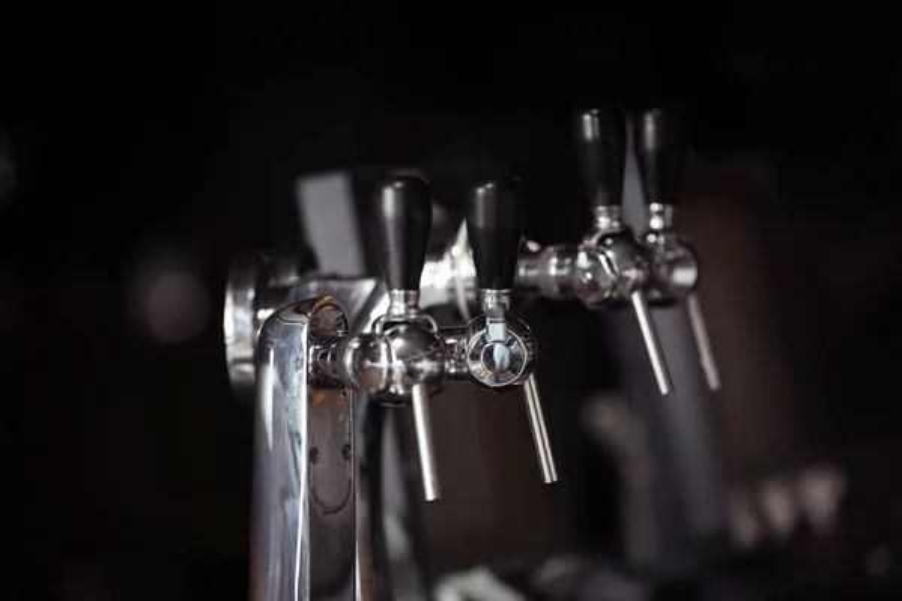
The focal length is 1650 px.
Tell me which of the blurred beer tap at x=612, y=227 and the tap handle knob at x=403, y=229 is more distant from the lens.
A: the tap handle knob
B: the blurred beer tap
B
Tell me which of the spot at pixel x=445, y=368 and the spot at pixel x=674, y=158 is more distant from the lens.
A: the spot at pixel x=445, y=368
B: the spot at pixel x=674, y=158
B
Tell me which of the spot at pixel x=11, y=311 and the beer tap at x=418, y=338 is more distant from the lens.
A: the beer tap at x=418, y=338
B: the spot at pixel x=11, y=311
B
What's the distance from my viewpoint to the spot at pixel x=505, y=223?
A: 227 cm
B: 56 cm
C: 112 cm
D: 28 cm
C
